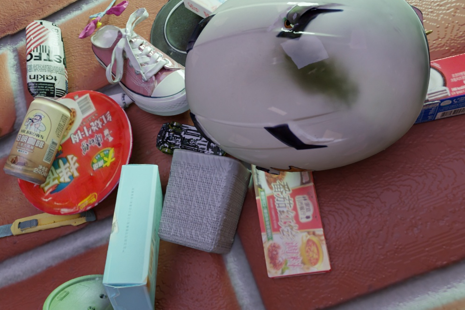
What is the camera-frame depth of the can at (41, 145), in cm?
60.9
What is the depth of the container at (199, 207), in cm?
55.4
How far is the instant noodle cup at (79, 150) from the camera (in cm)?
65.3
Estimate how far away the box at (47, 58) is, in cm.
75.4
